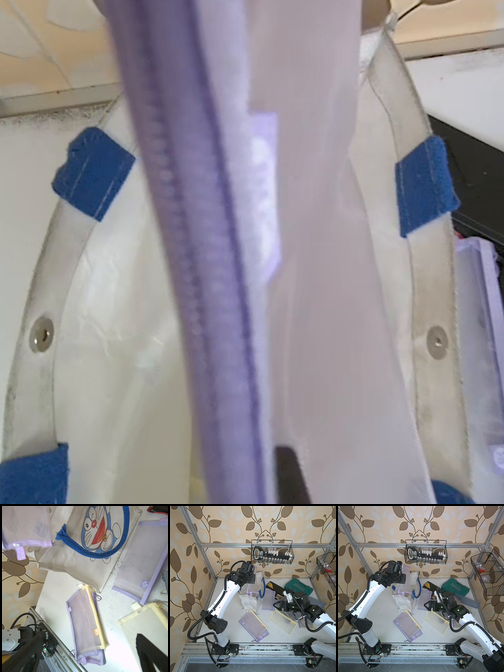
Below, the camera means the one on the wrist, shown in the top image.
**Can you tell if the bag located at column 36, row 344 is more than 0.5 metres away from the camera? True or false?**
false

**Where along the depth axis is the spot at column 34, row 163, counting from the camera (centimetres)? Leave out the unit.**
47.4

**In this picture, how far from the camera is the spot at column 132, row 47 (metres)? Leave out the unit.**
0.061

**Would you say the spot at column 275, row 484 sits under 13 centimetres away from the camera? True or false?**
true

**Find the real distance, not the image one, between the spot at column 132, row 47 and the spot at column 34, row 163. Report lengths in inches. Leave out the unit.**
18.3

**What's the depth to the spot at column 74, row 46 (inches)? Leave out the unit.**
17.9

